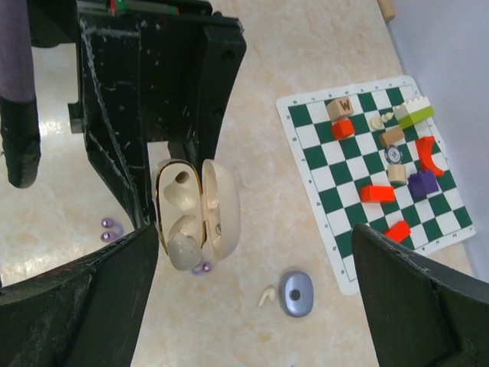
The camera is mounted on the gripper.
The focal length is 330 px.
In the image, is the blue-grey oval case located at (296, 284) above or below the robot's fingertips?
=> In the image, the blue-grey oval case located at (296, 284) is below the robot's fingertips.
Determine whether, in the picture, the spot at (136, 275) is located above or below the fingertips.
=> In the picture, the spot at (136, 275) is below the fingertips.
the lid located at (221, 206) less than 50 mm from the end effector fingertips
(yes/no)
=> Yes.
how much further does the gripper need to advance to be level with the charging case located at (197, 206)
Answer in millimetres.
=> About 22 mm.
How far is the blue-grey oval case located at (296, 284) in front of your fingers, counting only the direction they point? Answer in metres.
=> 0.111 m in the pointing direction.
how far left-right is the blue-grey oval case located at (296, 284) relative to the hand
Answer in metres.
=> Roughly 0.049 m right for the blue-grey oval case located at (296, 284).
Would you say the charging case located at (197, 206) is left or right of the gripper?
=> Left.
